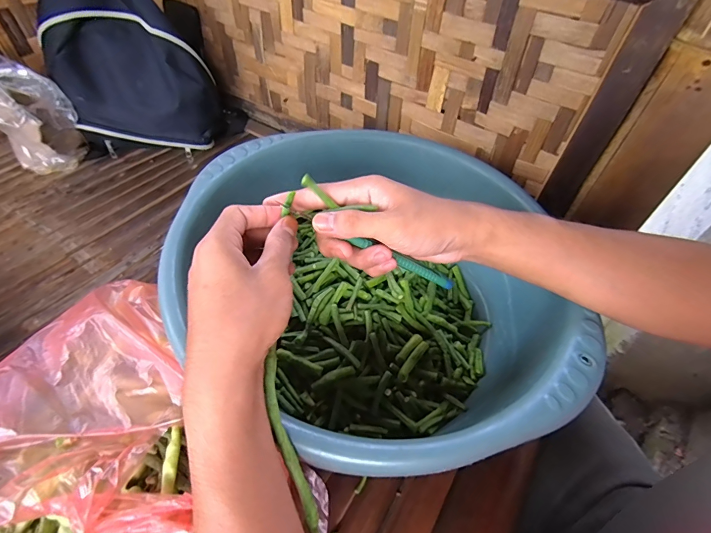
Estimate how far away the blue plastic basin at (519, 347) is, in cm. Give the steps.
Endpoints: (160, 313), (597, 316)
Physical span ≈ 43.1 cm
Span in pixels = √((597 - 160)² + (316 - 313)²) = 437 px
Focal length ≈ 380 px
Distance from the camera = focal length · physical span / span in pixels = 380 · 43.1 / 437 = 37.5 cm
